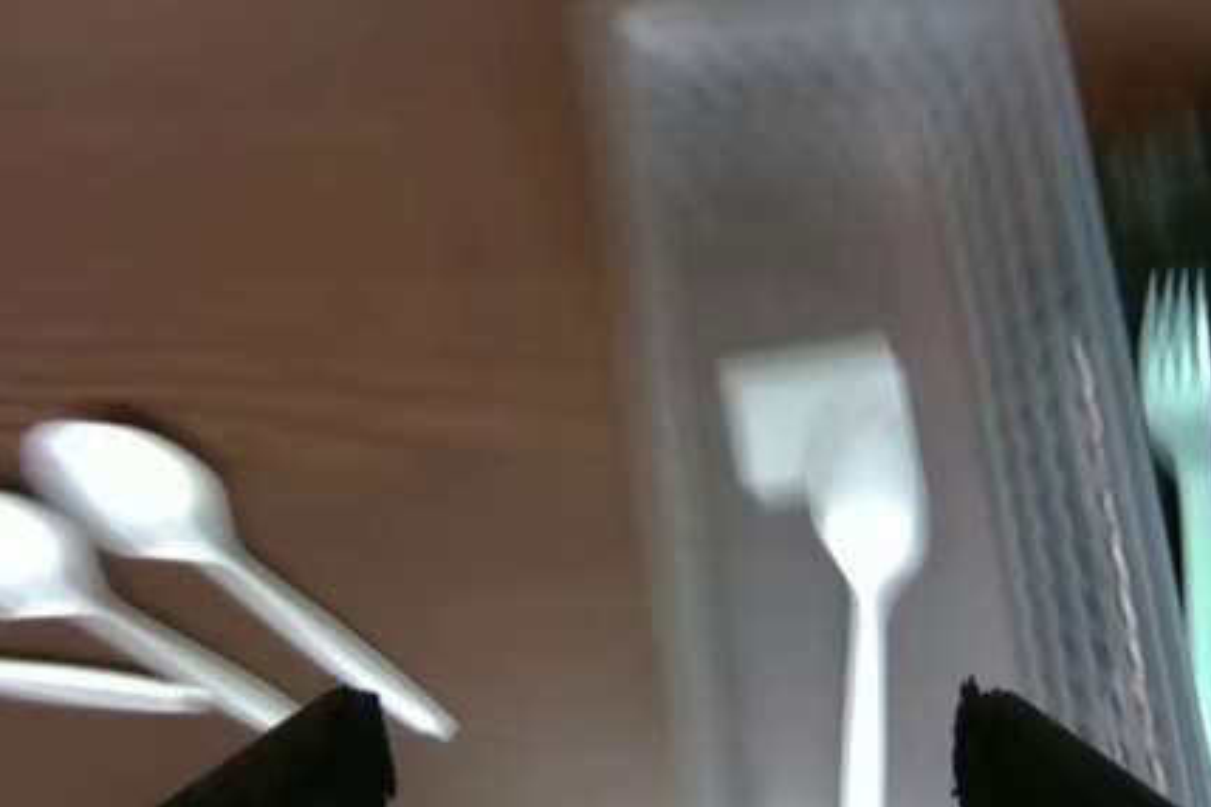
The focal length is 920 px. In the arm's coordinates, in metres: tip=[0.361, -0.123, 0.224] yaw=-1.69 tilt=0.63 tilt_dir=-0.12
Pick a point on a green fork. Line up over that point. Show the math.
Green fork: pixel (1175, 314)
Where the gripper would land: (651, 629)
Error right in the image ≈ 0.183 m
Error up in the image ≈ 0.112 m
Image right, in the arm's axes = (cos(yaw), sin(yaw)) = (cos(-1.69), sin(-1.69)) = (-0.119, -0.993)
Image up, in the arm's axes = (-sin(yaw), cos(yaw)) = (0.993, -0.119)
Move = error right × image right + error up × image up = 0.183 × (-0.119, -0.993) + 0.112 × (0.993, -0.119) = (0.089, -0.195) m
New position = tip + move = (0.361, -0.123) + (0.089, -0.195) = (0.450, -0.318) m
Length of the move = √(0.089² + (-0.195)²) = 0.214 m
Lined up already (within 0.02 m)? 0.214 ≥ 0.02, so no
